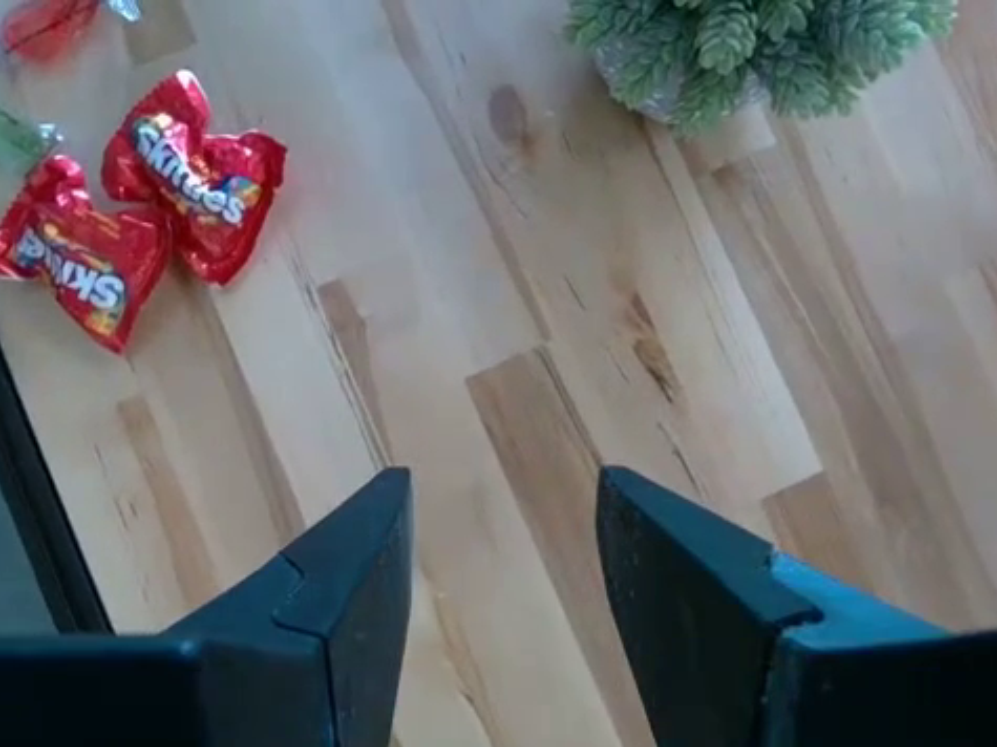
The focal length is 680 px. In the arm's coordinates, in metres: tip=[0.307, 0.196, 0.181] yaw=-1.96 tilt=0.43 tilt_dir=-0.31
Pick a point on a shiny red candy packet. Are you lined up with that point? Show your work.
Shiny red candy packet: at (196, 171)
Spot straight below the gripper: (491, 447)
Gap right in the picture ≈ -0.125 m
Gap up in the picture ≈ 0.116 m
Picture right, in the arm's axes = (cos(yaw), sin(yaw)) = (cos(-1.96), sin(-1.96)) = (-0.379, -0.925)
Picture up, in the arm's axes = (-sin(yaw), cos(yaw)) = (0.925, -0.379)
Move = gap right · picture right + gap up · picture up = -0.125 · (-0.379, -0.925) + 0.116 · (0.925, -0.379) = (0.155, 0.072) m
Target = tip + move = (0.307, 0.196) + (0.155, 0.072) = (0.462, 0.268) m
Distance to move = √(0.155² + 0.072²) = 0.171 m
Lined up (within 0.02 m)? 0.171 ≥ 0.02, so no
